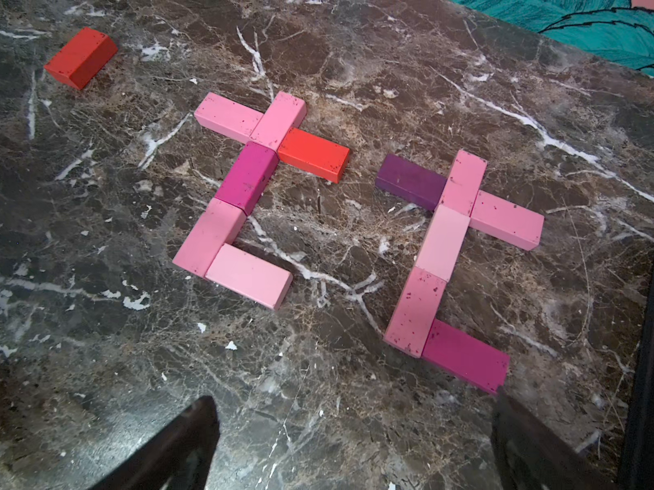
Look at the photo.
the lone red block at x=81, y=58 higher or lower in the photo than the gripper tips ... higher
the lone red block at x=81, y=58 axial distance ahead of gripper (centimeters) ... 26.0
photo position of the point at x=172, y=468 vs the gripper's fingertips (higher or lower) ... lower
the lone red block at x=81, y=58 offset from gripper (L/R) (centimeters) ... left: 27.3
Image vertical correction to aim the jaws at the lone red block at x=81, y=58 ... up
